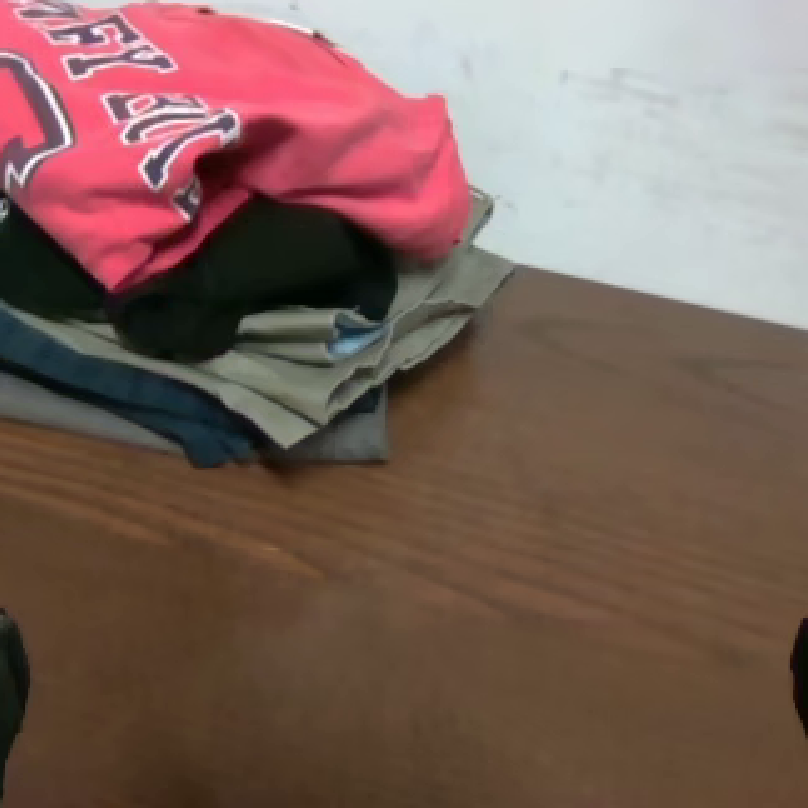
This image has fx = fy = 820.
How far do I shift left or right to line up with the black garment located at x=288, y=256?
[A] right: 5.3 cm [B] left: 5.3 cm
Answer: B
distance camera the black garment located at x=288, y=256
[A] 35.2 cm [B] 74.9 cm
Answer: A
